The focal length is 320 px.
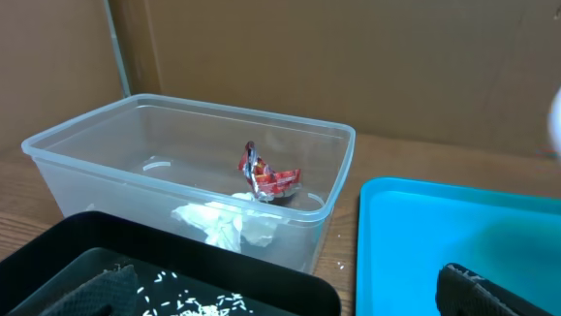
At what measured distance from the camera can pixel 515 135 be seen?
1.742 ft

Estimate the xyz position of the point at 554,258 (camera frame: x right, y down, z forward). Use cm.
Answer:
(29.8, 10.9, 32.8)

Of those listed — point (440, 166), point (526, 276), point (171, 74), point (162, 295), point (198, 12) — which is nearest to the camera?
point (162, 295)

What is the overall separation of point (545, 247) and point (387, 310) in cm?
21.9

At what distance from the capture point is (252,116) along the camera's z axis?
1.347ft

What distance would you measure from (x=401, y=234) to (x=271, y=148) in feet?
0.63

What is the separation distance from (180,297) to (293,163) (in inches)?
8.34

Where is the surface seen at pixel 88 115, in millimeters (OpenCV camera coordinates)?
(-230, -50, 382)

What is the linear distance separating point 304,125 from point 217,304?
8.78 inches

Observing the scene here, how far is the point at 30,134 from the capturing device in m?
0.55

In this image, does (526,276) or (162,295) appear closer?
(162,295)

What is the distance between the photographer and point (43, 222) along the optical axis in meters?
0.36

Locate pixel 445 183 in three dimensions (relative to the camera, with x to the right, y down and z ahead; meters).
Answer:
(0.243, 0.038, 0.455)

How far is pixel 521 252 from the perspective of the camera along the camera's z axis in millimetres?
334

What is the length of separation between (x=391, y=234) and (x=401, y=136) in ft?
0.94

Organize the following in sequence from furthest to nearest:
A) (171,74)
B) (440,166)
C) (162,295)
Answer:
(171,74)
(440,166)
(162,295)

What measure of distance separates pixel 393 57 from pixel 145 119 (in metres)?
0.41

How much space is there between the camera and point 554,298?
284mm

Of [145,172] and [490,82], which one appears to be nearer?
[145,172]

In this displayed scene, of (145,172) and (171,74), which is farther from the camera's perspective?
(171,74)

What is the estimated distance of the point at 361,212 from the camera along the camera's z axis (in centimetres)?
37.2

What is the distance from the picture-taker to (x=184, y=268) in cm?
29.4

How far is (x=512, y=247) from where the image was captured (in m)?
0.34
